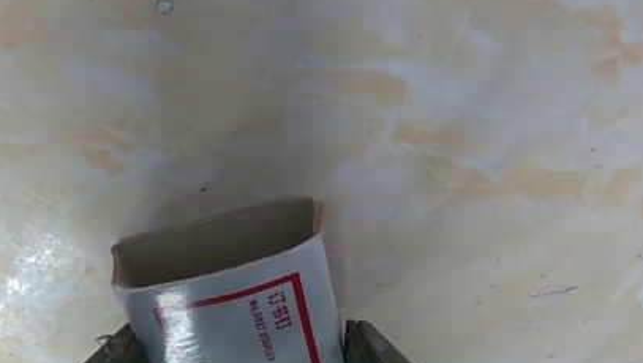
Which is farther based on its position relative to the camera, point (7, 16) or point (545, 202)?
point (545, 202)

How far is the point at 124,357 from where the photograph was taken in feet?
0.37

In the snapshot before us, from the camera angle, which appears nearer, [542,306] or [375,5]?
[375,5]

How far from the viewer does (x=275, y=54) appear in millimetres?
105

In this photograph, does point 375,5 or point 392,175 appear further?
point 392,175

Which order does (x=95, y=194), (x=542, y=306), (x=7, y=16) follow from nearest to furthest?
1. (x=7, y=16)
2. (x=95, y=194)
3. (x=542, y=306)

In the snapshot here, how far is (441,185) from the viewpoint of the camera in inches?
5.27

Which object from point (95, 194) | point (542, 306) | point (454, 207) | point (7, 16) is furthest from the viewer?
point (542, 306)

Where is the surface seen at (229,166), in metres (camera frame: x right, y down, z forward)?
(-0.016, -0.002, 0.118)

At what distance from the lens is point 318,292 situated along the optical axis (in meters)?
0.12

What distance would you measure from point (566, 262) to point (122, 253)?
0.333ft

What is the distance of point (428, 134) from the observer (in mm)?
124

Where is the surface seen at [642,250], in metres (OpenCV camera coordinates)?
(0.074, 0.016, 0.167)

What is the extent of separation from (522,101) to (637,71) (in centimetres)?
2.0

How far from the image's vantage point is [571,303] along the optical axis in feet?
0.58

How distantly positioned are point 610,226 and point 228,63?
0.320ft

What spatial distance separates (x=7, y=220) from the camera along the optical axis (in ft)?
0.37

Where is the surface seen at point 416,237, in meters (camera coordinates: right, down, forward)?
(0.019, 0.012, 0.143)

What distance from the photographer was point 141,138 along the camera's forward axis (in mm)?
109

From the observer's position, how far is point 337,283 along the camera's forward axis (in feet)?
0.49

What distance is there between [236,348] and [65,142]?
0.165 feet

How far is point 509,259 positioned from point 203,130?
0.08 meters
